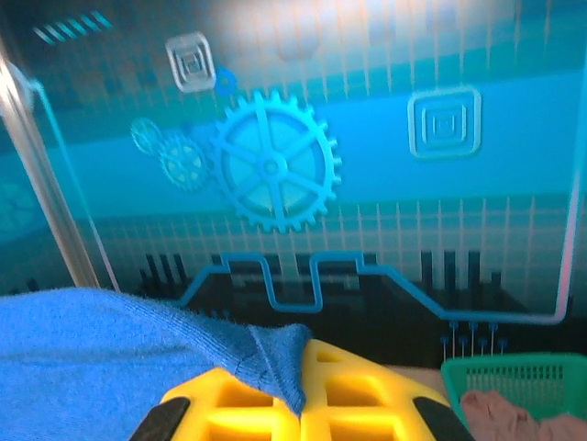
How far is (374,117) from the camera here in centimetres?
63.7

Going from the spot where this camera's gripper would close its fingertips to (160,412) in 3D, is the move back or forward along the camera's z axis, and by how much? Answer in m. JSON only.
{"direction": "back", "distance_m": 0.033}

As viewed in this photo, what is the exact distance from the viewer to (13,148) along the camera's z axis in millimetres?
845

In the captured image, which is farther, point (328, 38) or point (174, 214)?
point (174, 214)

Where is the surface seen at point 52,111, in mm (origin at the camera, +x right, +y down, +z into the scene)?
(-568, -264, 833)

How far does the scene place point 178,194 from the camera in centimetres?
82.6

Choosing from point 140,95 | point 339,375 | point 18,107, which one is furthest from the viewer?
point 18,107

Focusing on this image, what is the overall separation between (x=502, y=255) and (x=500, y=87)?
297 mm

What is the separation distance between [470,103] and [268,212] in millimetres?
431

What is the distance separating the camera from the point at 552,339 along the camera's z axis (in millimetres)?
690

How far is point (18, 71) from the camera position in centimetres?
81.4

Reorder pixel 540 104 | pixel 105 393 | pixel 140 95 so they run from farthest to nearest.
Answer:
pixel 140 95
pixel 540 104
pixel 105 393

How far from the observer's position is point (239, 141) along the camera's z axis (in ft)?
2.400

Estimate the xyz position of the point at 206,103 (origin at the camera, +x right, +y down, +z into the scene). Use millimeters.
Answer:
(-177, -243, 721)

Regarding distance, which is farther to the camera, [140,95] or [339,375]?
[140,95]

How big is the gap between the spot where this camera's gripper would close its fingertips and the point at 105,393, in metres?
0.106

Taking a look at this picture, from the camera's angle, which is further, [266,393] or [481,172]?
[481,172]

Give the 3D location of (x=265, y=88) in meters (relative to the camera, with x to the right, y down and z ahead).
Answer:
(-0.055, -0.255, 0.675)

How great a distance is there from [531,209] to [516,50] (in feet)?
0.858

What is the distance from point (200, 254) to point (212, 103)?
1.176ft

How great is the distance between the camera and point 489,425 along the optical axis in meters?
0.609

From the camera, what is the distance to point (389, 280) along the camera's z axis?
29.54 inches

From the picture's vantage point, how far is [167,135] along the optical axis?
0.775m

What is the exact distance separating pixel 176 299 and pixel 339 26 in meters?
0.750

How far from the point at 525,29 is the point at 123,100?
2.470ft

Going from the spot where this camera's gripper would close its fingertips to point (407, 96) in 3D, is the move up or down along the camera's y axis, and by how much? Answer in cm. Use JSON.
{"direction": "up", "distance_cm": 25.3}

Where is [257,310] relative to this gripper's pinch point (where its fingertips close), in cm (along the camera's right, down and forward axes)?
(-9.4, 17.6, 79.1)
